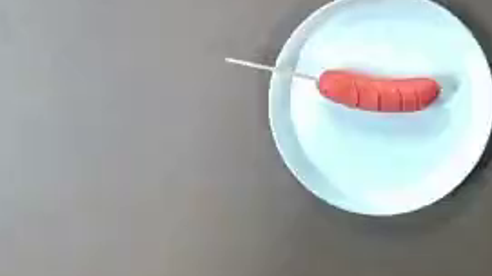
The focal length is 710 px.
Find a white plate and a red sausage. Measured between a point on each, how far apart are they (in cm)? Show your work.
White plate: at (367, 162), depth ≈ 59.7 cm
Red sausage: at (353, 89), depth ≈ 55.9 cm
Gap across the image ≈ 5.9 cm
Depth gap = 59.7 − 55.9 = 3.8 cm
Total distance = √(gap across the image² + depth gap²) = √(5.9² + 3.8²) = 7.0 cm
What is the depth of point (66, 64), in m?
0.598
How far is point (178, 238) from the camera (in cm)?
61.9
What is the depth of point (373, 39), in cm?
57.7
